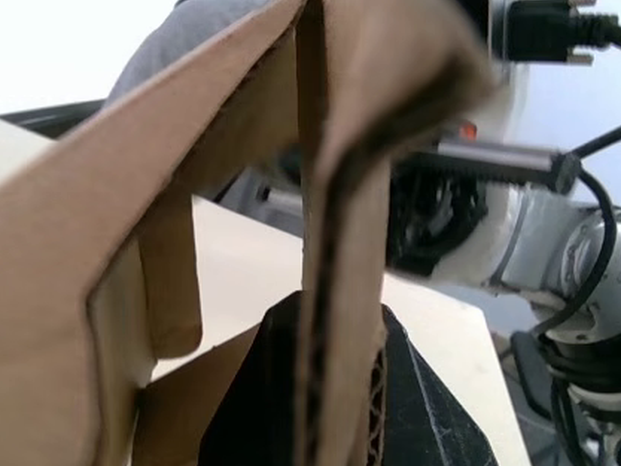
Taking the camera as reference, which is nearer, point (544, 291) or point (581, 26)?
point (581, 26)

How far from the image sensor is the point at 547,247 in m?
0.280

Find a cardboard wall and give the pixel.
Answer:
[334,396]

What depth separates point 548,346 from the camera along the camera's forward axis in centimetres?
32.6

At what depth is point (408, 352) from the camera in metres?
0.077

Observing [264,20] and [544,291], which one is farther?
[544,291]

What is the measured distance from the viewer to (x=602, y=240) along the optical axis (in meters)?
0.285

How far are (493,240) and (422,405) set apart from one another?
7.72 inches

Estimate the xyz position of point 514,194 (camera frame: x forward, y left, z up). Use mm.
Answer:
(254, -85, 16)

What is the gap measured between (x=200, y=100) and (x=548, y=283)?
0.260 meters

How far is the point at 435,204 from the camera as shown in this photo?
8.56 inches

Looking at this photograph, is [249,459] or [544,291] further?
[544,291]

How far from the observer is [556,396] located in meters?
0.356

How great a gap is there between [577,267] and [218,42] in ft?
0.855

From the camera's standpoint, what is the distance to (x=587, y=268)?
286 mm

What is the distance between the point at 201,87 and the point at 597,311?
0.937ft

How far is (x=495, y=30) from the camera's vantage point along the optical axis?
197 millimetres

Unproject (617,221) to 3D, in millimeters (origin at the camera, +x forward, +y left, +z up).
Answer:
(281, -140, 5)
